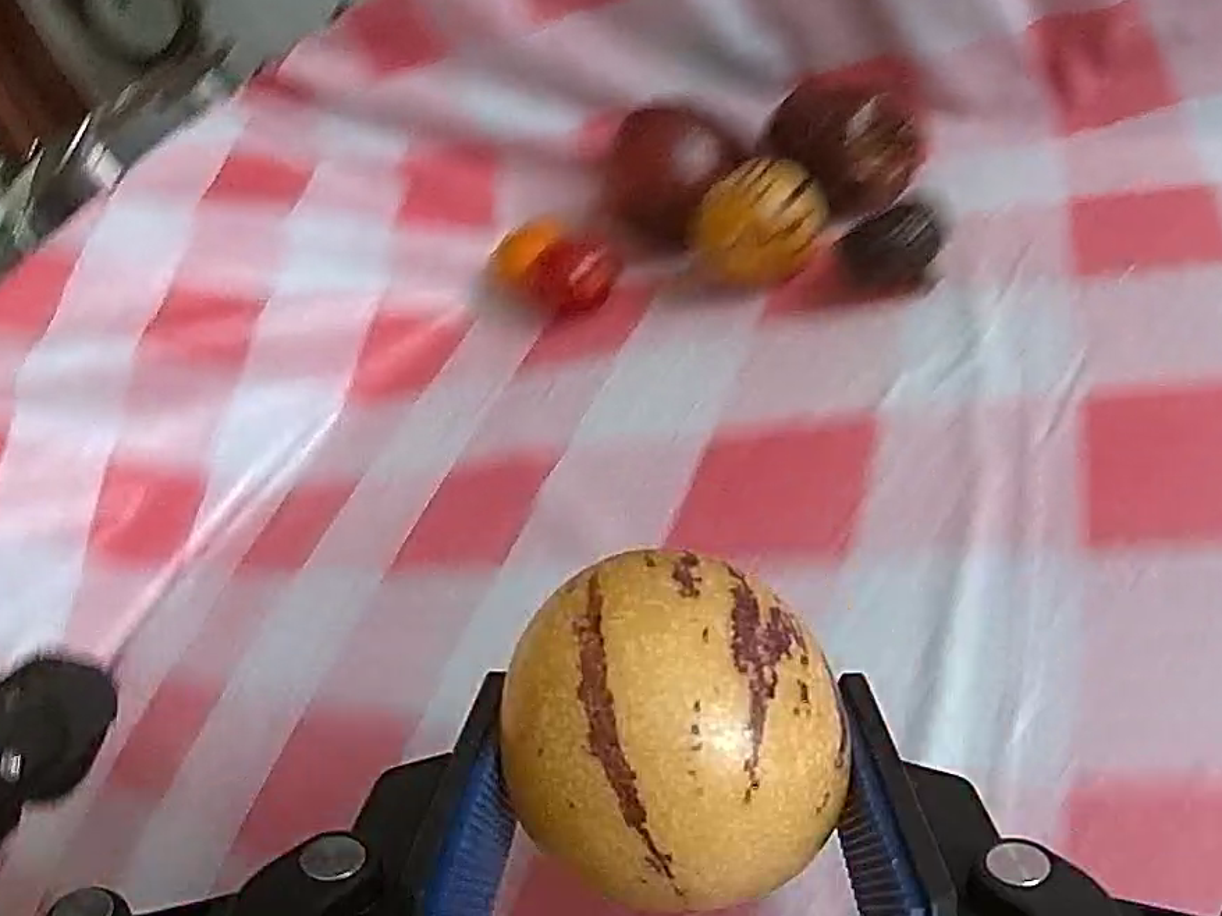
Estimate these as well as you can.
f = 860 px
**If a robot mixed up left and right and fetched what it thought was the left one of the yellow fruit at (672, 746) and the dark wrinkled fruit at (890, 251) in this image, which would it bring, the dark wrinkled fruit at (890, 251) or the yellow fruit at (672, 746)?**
The dark wrinkled fruit.

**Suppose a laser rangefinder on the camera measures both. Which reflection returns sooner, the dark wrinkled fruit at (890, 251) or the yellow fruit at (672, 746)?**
The yellow fruit.

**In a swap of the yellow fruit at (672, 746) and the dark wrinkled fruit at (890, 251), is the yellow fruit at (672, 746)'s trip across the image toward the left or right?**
Right.

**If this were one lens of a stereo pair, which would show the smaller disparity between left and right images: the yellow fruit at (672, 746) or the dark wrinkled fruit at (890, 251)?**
The dark wrinkled fruit.

